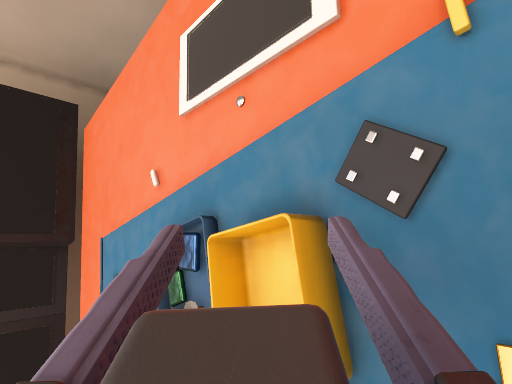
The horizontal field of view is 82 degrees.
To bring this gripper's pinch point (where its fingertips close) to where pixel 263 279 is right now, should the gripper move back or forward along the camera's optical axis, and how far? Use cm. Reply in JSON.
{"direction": "forward", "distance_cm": 15.9}

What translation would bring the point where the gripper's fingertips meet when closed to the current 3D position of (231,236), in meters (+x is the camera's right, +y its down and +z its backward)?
(-0.027, 0.026, -0.162)

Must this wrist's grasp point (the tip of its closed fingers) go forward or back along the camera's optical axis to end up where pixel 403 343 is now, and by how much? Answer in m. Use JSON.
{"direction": "back", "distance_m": 0.088}

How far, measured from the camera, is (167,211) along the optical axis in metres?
0.506

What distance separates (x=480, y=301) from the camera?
191mm

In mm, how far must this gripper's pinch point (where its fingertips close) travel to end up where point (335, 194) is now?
133

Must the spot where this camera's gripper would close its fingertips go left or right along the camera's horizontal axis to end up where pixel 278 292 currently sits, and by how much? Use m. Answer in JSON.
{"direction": "right", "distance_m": 0.024}

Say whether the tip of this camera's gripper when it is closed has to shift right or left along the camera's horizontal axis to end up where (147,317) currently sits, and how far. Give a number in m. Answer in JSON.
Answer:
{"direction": "left", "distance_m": 0.017}

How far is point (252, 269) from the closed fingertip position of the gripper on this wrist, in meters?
0.185

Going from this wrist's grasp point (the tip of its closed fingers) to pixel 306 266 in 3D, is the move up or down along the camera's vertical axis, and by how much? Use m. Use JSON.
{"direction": "down", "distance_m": 0.036}

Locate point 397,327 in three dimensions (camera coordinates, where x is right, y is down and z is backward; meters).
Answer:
(0.040, 0.039, -0.084)

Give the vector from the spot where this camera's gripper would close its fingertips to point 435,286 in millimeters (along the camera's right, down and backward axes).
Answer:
(128, 43, -43)

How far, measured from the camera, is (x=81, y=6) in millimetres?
1185

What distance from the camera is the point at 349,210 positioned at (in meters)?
0.264

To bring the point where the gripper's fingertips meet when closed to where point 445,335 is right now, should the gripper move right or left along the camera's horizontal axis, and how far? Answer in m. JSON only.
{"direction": "right", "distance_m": 0.052}

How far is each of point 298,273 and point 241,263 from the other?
0.412 feet

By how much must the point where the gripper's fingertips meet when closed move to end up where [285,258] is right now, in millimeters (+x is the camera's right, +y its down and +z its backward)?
(31, 45, -140)

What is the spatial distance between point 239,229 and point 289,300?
8.9 cm

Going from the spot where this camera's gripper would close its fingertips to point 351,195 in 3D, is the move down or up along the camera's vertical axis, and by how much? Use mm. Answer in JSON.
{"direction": "up", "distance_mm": 21}
